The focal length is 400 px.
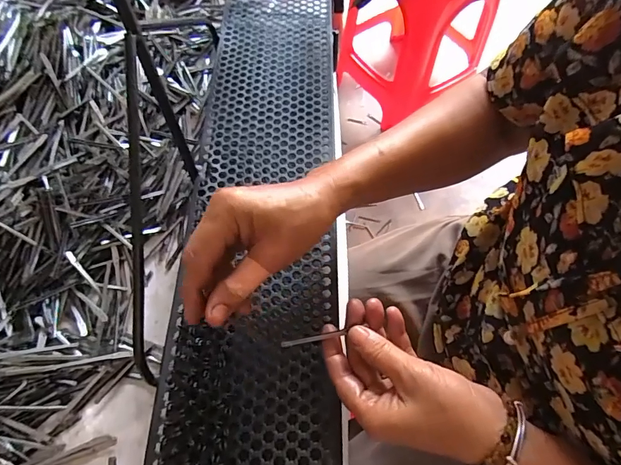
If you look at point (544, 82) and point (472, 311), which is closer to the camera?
point (544, 82)

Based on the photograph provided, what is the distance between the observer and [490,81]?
0.350 m

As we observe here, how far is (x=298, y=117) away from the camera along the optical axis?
0.454 meters

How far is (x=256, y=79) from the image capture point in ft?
1.590

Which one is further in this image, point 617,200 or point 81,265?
point 81,265

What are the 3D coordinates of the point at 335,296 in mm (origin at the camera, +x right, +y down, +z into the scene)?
(23, 57, 352)

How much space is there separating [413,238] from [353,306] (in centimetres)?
20.9

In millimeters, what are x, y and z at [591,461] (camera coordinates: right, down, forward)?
(184, 150, 253)

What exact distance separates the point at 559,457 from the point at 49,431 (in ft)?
1.321

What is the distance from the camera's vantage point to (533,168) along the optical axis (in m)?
0.282

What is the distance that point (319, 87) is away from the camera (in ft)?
1.567

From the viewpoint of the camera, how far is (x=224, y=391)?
31.4 cm

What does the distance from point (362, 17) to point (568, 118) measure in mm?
1284

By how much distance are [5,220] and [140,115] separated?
18.7 cm

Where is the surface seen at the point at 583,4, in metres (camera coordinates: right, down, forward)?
(0.173, -0.144, 0.249)

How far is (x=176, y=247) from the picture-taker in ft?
1.482

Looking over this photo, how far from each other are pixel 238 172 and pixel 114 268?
162mm

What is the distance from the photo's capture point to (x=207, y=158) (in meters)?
0.429

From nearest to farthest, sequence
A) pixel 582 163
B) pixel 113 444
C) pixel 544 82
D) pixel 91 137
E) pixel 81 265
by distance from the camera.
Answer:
pixel 582 163
pixel 544 82
pixel 113 444
pixel 81 265
pixel 91 137

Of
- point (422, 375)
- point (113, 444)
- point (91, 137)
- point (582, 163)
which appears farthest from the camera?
point (91, 137)

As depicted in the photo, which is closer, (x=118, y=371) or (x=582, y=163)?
(x=582, y=163)

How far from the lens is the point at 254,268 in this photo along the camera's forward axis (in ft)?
0.896

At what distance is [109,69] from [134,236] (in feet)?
0.751
